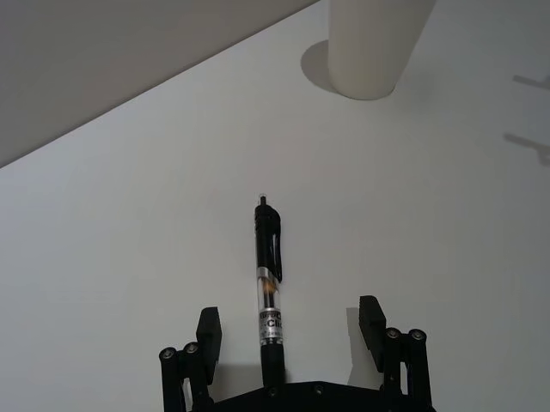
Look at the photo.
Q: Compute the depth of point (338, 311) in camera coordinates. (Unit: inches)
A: Roughly 7.0 inches.
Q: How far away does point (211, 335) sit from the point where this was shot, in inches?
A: I'd say 6.0 inches.
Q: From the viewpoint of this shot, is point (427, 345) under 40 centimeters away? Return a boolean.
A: true
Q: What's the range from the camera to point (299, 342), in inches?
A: Looks like 6.6 inches.
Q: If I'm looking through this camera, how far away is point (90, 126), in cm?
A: I'd estimate 25.8 centimeters.
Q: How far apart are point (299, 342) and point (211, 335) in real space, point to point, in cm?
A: ~4.4 centimeters
